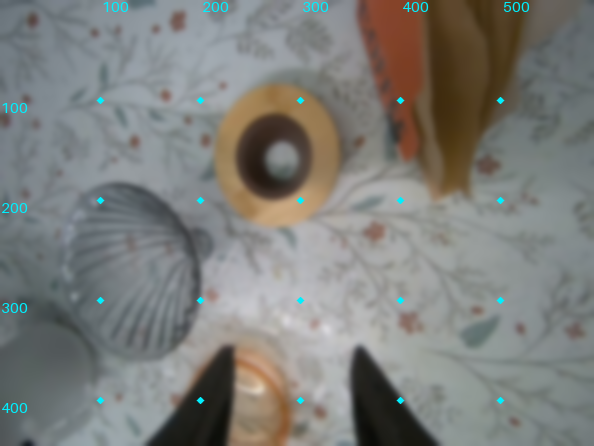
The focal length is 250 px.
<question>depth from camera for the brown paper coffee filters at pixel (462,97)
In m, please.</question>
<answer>0.11</answer>
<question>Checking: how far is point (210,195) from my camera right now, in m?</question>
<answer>0.23</answer>
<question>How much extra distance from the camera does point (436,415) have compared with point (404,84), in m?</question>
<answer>0.07</answer>
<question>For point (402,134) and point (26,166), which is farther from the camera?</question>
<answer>point (26,166)</answer>
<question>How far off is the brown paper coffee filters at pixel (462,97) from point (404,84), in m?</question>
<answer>0.04</answer>
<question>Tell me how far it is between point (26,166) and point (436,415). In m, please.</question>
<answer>0.48</answer>
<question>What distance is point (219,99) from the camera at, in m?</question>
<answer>0.22</answer>
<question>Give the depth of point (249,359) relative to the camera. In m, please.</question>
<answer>0.25</answer>
